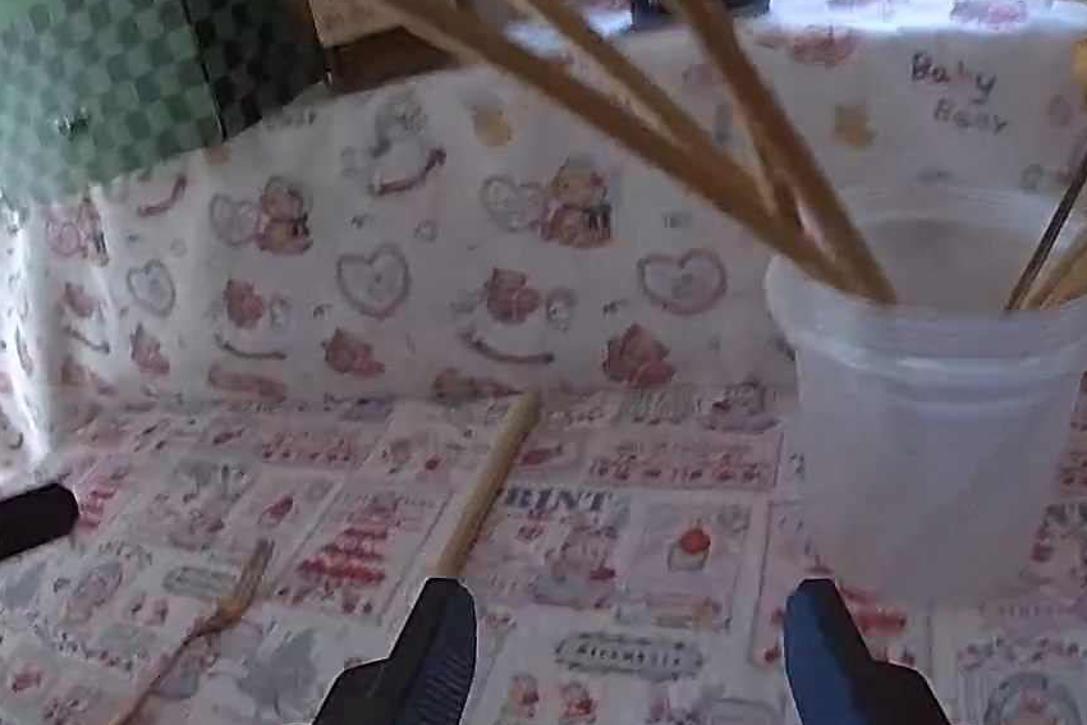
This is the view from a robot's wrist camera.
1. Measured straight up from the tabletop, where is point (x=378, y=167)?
0.115 metres
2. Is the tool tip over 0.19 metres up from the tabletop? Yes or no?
no
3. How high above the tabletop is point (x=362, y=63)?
0.157 metres
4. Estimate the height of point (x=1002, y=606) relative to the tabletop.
0.000 metres
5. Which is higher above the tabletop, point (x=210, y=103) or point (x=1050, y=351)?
point (x=210, y=103)
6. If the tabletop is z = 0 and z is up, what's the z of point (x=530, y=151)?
0.112 metres
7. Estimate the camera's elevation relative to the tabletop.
0.185 metres
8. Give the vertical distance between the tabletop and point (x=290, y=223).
0.098 metres
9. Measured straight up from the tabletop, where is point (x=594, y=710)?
0.000 metres
